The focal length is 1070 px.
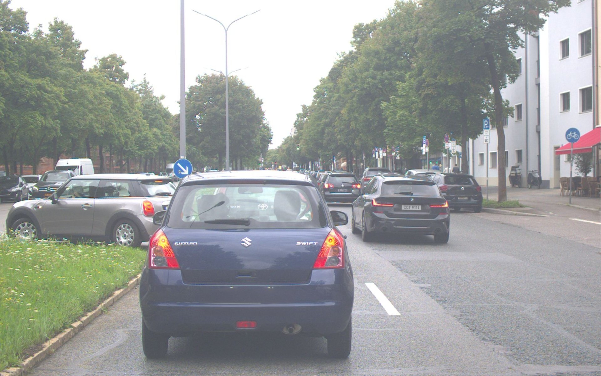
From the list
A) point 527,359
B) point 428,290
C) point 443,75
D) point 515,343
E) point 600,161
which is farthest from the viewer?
point 600,161

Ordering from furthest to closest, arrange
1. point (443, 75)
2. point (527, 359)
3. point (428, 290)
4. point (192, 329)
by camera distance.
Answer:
point (443, 75) → point (428, 290) → point (527, 359) → point (192, 329)

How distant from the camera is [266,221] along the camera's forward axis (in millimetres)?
8065

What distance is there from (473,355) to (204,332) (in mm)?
2332

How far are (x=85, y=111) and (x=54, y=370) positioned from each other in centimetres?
7130

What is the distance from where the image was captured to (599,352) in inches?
363

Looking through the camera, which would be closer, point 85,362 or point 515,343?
point 85,362

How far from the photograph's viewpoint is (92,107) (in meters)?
78.2

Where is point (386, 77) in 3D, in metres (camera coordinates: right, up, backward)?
(5.27, 6.34, -64.53)

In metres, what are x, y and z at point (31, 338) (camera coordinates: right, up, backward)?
(-2.03, -1.16, -8.15)

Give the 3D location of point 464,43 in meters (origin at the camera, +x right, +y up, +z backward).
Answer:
(5.96, 5.00, -38.40)

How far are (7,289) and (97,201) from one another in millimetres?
9971

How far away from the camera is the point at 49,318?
899 cm

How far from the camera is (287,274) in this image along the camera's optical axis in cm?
803

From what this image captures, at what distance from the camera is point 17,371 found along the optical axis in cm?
747

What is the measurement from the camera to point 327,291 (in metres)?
8.02

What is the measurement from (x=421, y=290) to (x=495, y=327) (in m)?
3.12

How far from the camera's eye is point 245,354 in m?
8.31

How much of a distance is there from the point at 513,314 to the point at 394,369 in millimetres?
3625

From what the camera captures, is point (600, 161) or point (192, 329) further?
point (600, 161)

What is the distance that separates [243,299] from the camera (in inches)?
315

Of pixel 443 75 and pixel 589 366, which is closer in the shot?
pixel 589 366

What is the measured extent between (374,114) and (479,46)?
26929 mm
